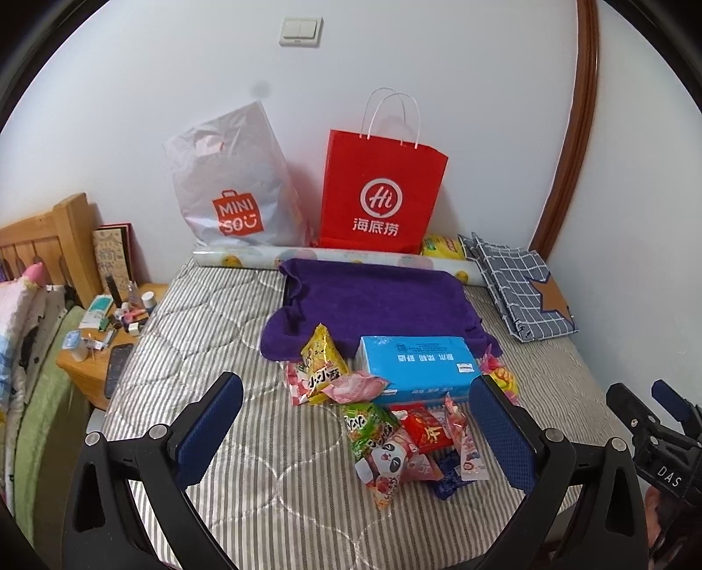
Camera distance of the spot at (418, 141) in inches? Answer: 21.9
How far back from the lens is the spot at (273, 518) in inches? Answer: 7.6
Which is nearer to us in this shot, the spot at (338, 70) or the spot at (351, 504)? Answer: spot at (351, 504)
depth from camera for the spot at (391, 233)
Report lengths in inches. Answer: 22.1
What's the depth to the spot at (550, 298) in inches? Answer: 22.3
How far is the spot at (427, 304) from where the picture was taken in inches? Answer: 20.0
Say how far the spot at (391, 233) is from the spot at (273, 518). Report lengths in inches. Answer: 21.2
